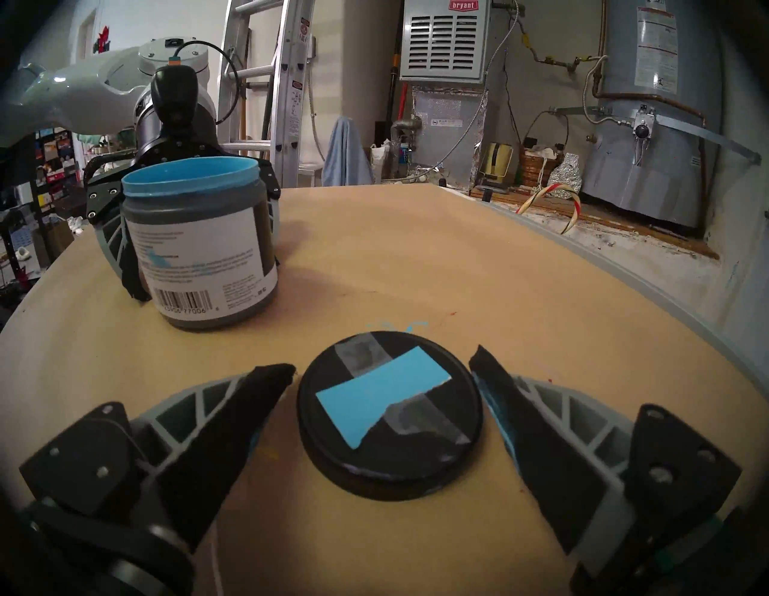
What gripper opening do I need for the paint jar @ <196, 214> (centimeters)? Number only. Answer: 6.6
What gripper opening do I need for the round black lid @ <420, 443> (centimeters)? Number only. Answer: 6.8
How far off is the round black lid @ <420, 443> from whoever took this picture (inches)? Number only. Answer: 3.7
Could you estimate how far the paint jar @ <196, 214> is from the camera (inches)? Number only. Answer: 4.6
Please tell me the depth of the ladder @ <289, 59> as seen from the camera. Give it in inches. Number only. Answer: 39.0
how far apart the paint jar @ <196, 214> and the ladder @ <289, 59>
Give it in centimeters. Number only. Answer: 125.0
